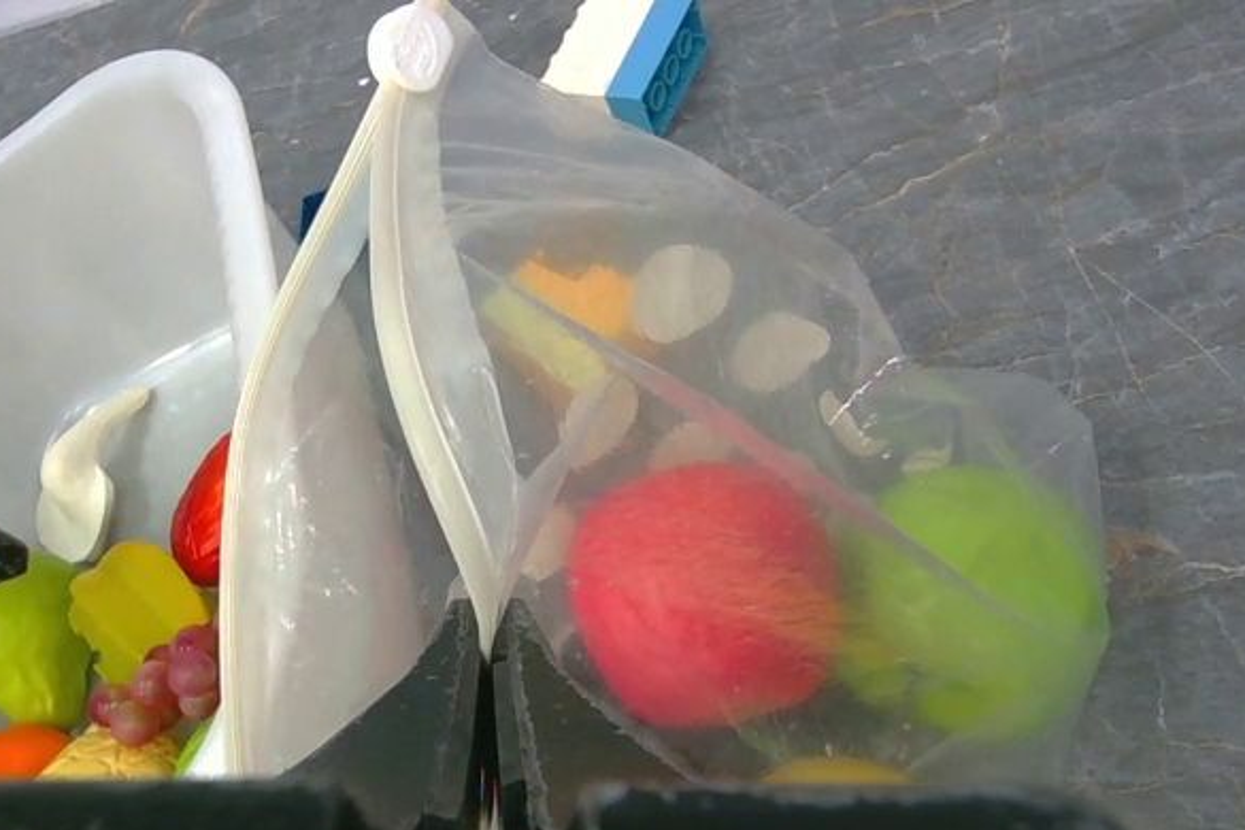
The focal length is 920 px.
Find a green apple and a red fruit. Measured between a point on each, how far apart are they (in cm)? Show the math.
Green apple: at (3, 643), depth ~ 41.4 cm
Red fruit: at (186, 552), depth ~ 40.8 cm
Difference across the image ~ 9.5 cm
Depth difference = 41.4 - 40.8 = 0.6 cm
Distance = sqrt(difference across the image**2 + depth difference**2) = sqrt(9.5**2 + 0.6**2) = 9.5 cm
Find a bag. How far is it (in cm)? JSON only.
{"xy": [875, 650], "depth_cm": 25.6}
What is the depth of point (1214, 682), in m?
0.277
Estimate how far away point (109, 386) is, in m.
0.522
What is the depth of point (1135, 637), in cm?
28.9
